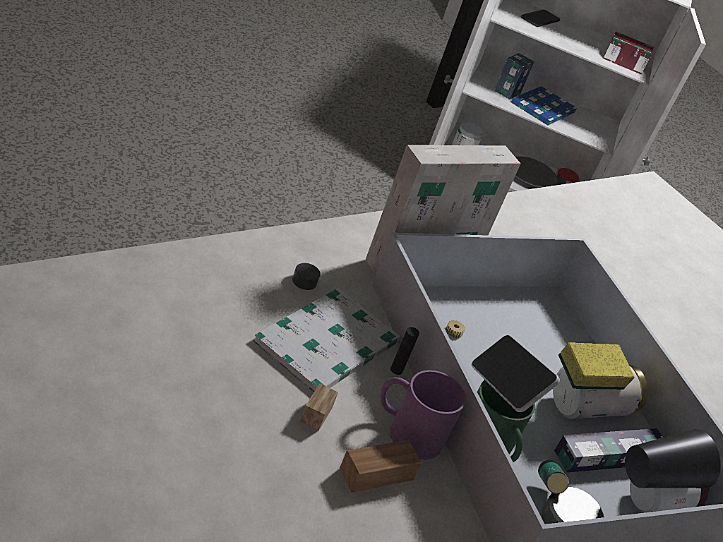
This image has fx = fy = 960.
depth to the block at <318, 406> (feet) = 5
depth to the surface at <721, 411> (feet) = 6
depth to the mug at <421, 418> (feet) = 5
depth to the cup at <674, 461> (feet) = 4
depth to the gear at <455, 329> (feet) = 5
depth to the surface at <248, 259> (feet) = 5
